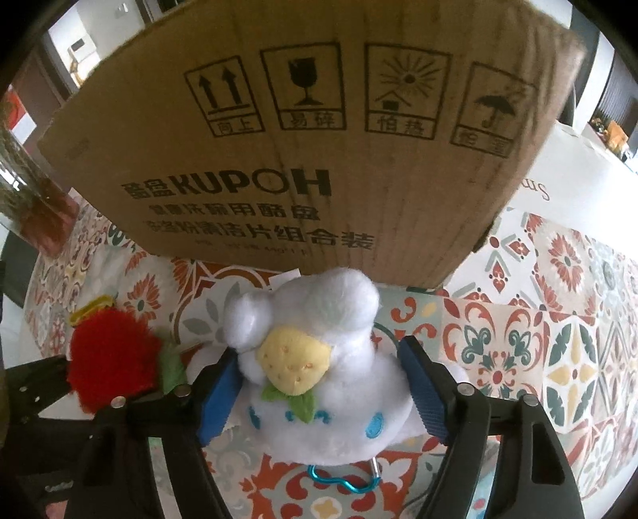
Query: The white plush toy located at (319, 399) vs the blue carabiner located at (343, 481), which is nearer the lens?
Result: the white plush toy
Query: Farther one, the surface at (241, 391) or the large cardboard box located at (299, 160)?
Result: the surface at (241, 391)
Query: In the actual world, the white plush toy located at (319, 399) is how far from the large cardboard box located at (299, 160) in m?
Result: 0.080 m
Query: For this image, is the camera closer to the surface at (494, 339) or not, when compared with the surface at (255, 152)?
Result: no
